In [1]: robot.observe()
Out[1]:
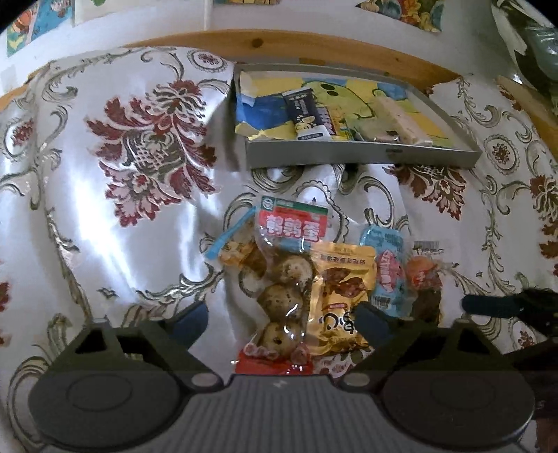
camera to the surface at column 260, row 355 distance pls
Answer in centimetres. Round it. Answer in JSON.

{"estimate_cm": 17}

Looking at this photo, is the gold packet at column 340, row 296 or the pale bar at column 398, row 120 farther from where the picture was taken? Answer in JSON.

{"estimate": "pale bar"}

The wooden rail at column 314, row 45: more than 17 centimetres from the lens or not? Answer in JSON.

{"estimate": true}

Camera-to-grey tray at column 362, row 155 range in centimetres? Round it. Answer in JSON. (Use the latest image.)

{"estimate_cm": 27}

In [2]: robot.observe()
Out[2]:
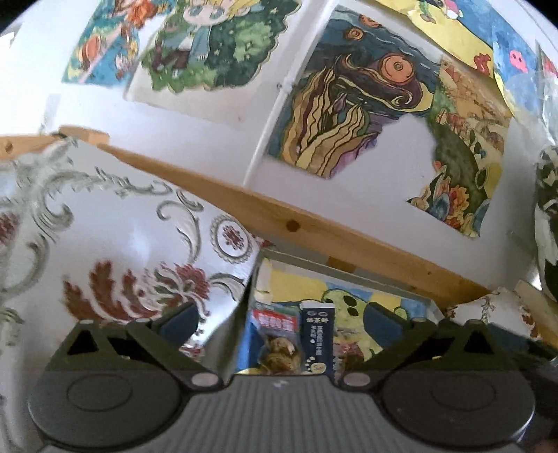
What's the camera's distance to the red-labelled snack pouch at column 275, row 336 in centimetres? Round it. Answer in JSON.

{"estimate_cm": 28}

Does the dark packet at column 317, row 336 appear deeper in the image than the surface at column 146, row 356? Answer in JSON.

{"estimate": true}

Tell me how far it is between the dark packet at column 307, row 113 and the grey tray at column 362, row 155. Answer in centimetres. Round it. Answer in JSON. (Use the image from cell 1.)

{"estimate_cm": 10}

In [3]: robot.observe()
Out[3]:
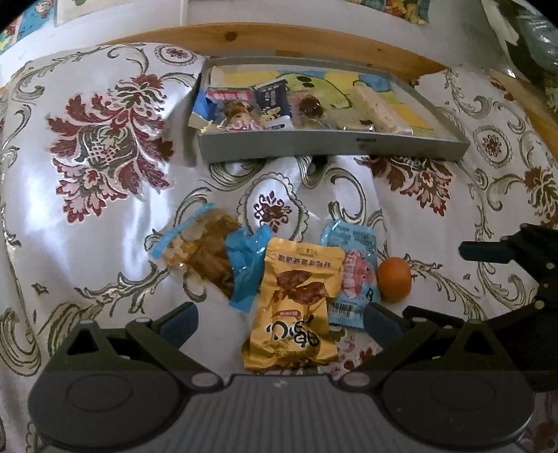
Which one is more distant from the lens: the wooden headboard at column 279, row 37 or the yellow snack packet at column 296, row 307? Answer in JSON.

{"estimate": "wooden headboard"}

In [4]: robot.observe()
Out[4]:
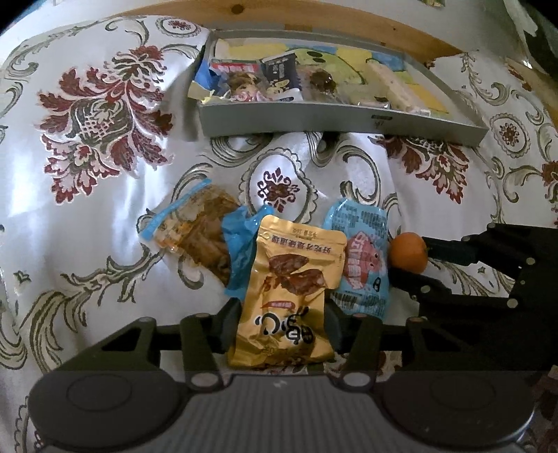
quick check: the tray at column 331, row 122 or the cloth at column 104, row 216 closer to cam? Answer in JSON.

{"estimate": "cloth"}

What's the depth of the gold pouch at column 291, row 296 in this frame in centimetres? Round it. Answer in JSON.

{"estimate_cm": 15}

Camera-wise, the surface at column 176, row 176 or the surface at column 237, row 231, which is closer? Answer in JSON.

{"estimate": "surface at column 237, row 231"}

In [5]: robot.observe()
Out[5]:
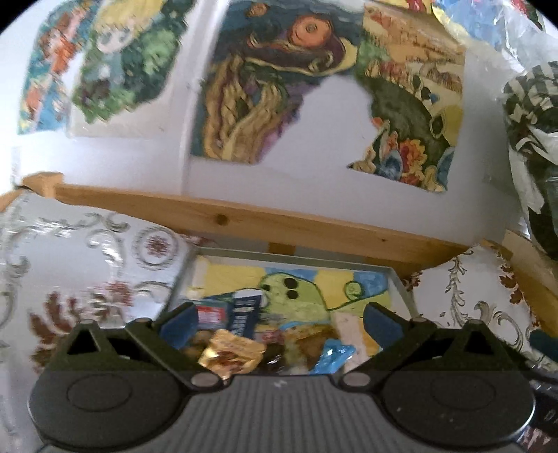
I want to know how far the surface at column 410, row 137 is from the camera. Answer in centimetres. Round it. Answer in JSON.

{"estimate_cm": 44}

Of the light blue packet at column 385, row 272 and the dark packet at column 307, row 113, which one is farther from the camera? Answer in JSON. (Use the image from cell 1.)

{"estimate": "dark packet"}

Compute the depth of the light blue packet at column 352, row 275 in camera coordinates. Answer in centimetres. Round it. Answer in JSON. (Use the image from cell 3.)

{"estimate_cm": 20}

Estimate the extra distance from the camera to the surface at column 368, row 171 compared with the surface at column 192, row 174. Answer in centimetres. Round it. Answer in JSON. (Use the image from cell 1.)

{"estimate_cm": 4}

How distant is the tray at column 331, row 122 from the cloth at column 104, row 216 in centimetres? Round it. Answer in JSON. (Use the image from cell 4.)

{"estimate_cm": 21}

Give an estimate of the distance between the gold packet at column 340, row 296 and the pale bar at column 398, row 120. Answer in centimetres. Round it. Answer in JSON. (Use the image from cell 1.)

{"estimate_cm": 27}

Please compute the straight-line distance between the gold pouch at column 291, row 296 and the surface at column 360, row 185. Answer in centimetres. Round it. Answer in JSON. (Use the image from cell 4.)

{"estimate_cm": 11}

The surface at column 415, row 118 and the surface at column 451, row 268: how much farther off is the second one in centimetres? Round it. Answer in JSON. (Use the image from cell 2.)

{"estimate_cm": 9}

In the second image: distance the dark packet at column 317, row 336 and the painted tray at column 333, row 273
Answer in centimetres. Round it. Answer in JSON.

{"estimate_cm": 14}

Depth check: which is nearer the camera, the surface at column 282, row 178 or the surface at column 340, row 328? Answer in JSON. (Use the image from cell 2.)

{"estimate": "surface at column 340, row 328"}

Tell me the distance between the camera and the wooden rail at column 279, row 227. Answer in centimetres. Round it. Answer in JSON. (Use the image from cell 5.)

{"estimate_cm": 43}

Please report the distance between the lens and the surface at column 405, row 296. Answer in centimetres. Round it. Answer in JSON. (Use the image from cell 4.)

{"estimate_cm": 19}

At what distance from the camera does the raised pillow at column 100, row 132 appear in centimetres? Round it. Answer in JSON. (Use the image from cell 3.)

{"estimate_cm": 19}

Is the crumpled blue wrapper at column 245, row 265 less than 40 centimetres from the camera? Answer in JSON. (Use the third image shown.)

{"estimate": true}

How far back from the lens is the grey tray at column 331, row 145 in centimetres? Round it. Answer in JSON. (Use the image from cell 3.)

{"estimate_cm": 25}

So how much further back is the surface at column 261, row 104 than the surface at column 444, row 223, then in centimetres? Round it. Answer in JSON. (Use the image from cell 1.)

{"estimate_cm": 7}

